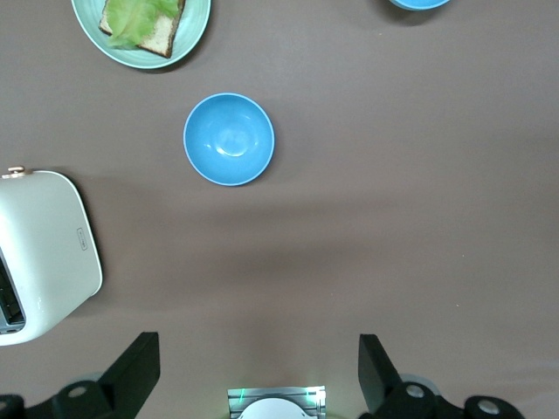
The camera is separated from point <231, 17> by 0.51 metres.
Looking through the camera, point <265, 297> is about 0.62 metres away.
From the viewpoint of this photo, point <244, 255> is 0.60 metres away.
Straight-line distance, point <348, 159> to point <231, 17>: 0.28 metres.
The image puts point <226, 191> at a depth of 0.57 metres.
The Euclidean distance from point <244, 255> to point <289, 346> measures 0.20 metres.
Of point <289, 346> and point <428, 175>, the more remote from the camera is point <289, 346>.
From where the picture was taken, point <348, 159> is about 0.56 metres away.
